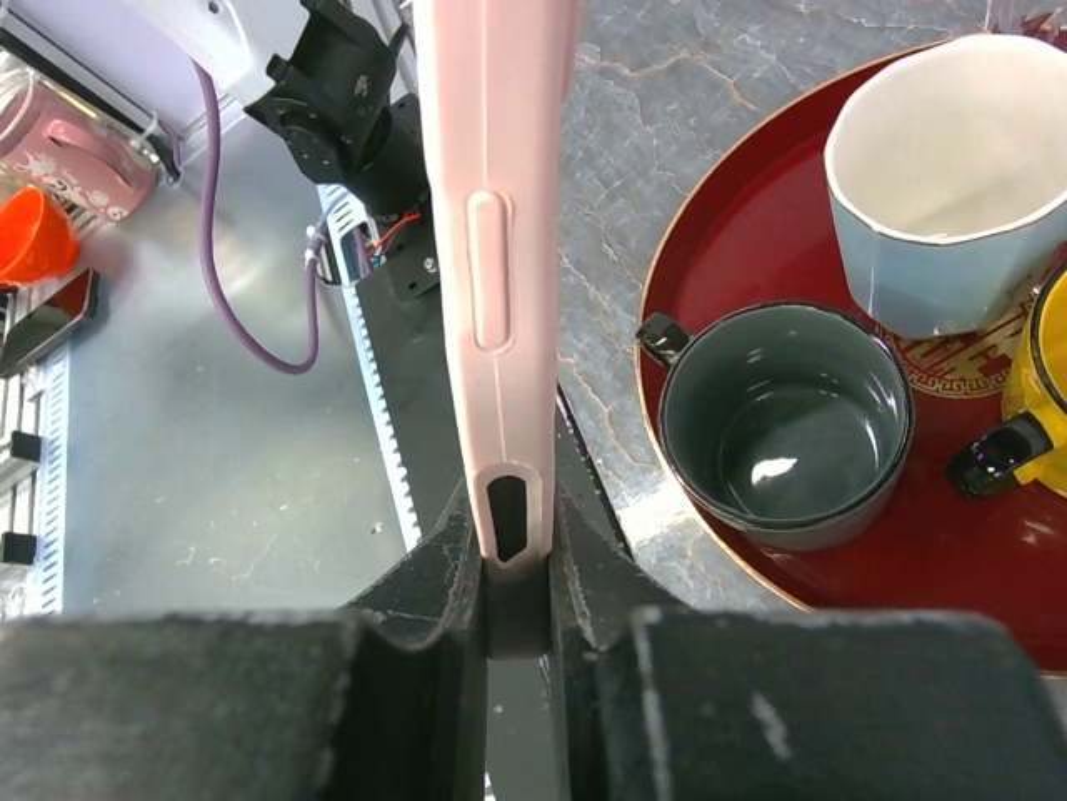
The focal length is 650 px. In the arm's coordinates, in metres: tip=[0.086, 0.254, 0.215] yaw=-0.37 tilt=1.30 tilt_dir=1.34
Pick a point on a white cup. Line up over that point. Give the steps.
White cup: at (959, 167)
Spot straight below the gripper: (711, 589)
Offset right in the picture ≈ 0.125 m
Offset up in the picture ≈ 0.130 m
Picture right, in the arm's axes = (cos(yaw), sin(yaw)) = (cos(-0.37), sin(-0.37)) = (0.932, -0.362)
Picture up, in the arm's axes = (-sin(yaw), cos(yaw)) = (0.362, 0.932)
Move = offset right · picture right + offset up · picture up = 0.125 · (0.932, -0.362) + 0.130 · (0.362, 0.932) = (0.164, 0.076) m
Goal = tip + move = (0.086, 0.254) + (0.164, 0.076) = (0.250, 0.330) m
Length of the move = √(0.164² + 0.076²) = 0.181 m
Lined up before the move (within 0.02 m)? 0.181 ≥ 0.02, so no
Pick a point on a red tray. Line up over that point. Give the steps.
Red tray: at (707, 276)
Spot straight below the gripper: (711, 589)
Offset right in the picture ≈ 0.018 m
Offset up in the picture ≈ 0.169 m
Picture right, in the arm's axes = (cos(yaw), sin(yaw)) = (cos(-0.37), sin(-0.37)) = (0.932, -0.362)
Picture up, in the arm's axes = (-sin(yaw), cos(yaw)) = (0.362, 0.932)
Move = offset right · picture right + offset up · picture up = 0.018 · (0.932, -0.362) + 0.169 · (0.362, 0.932) = (0.078, 0.151) m
Goal = tip + move = (0.086, 0.254) + (0.078, 0.151) = (0.164, 0.405) m
Length of the move = √(0.078² + 0.151²) = 0.170 m
Lined up before the move (within 0.02 m)? 0.170 ≥ 0.02, so no
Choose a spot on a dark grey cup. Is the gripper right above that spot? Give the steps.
Dark grey cup: at (784, 426)
Spot straight below the gripper: (711, 589)
Offset right in the picture ≈ 0.046 m
Offset up in the picture ≈ 0.072 m
Picture right, in the arm's axes = (cos(yaw), sin(yaw)) = (cos(-0.37), sin(-0.37)) = (0.932, -0.362)
Picture up, in the arm's axes = (-sin(yaw), cos(yaw)) = (0.362, 0.932)
Move = offset right · picture right + offset up · picture up = 0.046 · (0.932, -0.362) + 0.072 · (0.362, 0.932) = (0.069, 0.050) m
Goal = tip + move = (0.086, 0.254) + (0.069, 0.050) = (0.155, 0.304) m
Length of the move = √(0.069² + 0.050²) = 0.085 m
Lined up (within 0.02 m)? 0.085 ≥ 0.02, so no
